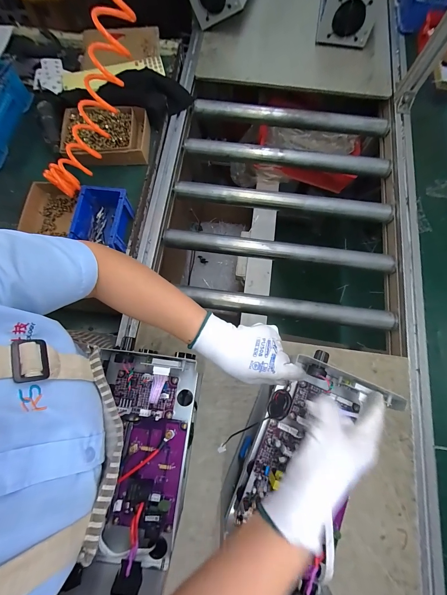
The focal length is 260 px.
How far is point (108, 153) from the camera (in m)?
0.64
